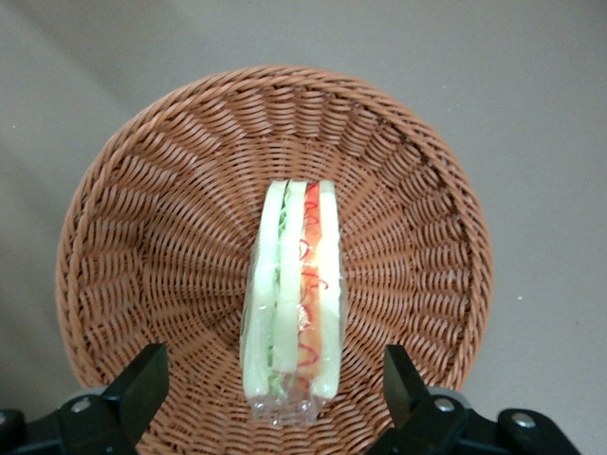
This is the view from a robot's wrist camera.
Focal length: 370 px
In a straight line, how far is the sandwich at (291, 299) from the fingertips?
The sandwich at (291, 299) sits 4.3 centimeters from the gripper's fingertips.
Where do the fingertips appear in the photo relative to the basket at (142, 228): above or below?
In the photo, the fingertips are below the basket at (142, 228).
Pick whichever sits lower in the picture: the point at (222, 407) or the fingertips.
The point at (222, 407) is lower in the picture.
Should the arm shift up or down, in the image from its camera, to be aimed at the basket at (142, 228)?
In the wrist camera image, pointing straight at the basket at (142, 228) requires the gripper to move up.
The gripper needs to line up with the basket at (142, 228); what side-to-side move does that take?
The lateral offset of the basket at (142, 228) from the gripper fingertips is 11.1 centimeters left.
